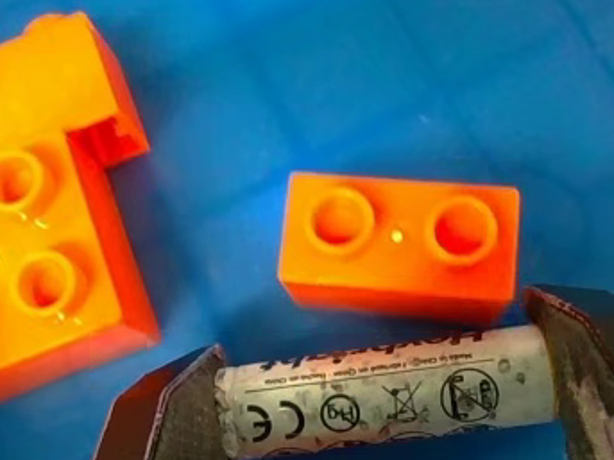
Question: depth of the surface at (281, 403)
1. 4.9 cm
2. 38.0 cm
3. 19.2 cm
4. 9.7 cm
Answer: 4

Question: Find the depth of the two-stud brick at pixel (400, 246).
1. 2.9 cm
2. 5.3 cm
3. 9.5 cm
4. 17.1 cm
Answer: 3

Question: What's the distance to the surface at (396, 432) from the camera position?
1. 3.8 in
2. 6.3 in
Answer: 1

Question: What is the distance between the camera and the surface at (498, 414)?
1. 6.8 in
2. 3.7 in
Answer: 2

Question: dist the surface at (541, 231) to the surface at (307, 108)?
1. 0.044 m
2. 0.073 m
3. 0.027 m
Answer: 1

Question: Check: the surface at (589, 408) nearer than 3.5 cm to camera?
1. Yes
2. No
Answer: 2

